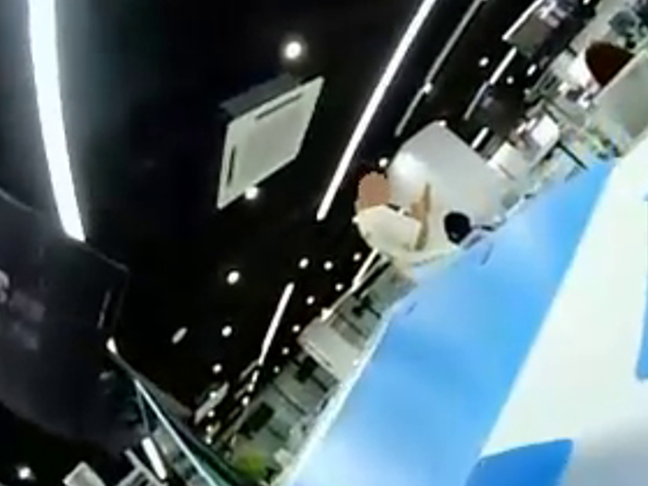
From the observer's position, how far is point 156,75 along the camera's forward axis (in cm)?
273.2

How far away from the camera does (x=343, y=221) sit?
18.554 feet

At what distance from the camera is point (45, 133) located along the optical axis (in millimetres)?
1895

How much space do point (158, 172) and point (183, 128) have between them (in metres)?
0.367

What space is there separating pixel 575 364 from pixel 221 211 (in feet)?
13.676

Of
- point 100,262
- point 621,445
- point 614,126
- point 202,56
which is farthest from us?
point 202,56

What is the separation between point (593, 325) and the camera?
15.49 inches

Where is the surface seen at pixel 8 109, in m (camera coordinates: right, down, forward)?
(-1.538, -0.693, 1.956)

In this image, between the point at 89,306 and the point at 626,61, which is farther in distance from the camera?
the point at 626,61

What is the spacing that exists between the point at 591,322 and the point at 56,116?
2173 millimetres

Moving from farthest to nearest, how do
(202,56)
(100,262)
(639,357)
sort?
(202,56) → (100,262) → (639,357)

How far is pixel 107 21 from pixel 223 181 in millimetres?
1687

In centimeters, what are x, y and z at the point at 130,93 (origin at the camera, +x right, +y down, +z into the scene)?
(-116.0, -90.8, 267.2)

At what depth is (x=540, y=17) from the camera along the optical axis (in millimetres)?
2697

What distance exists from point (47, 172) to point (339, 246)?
3.816 metres

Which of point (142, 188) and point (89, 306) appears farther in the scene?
point (142, 188)

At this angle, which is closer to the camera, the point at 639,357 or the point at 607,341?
the point at 639,357

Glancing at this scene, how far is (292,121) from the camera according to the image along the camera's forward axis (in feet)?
12.493

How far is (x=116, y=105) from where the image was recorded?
2.653 m

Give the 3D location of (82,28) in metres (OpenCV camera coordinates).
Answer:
(-1.233, -1.098, 2.081)

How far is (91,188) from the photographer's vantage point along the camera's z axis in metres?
2.914

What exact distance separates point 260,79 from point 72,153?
170.3 cm

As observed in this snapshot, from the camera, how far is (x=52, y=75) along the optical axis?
1710 millimetres
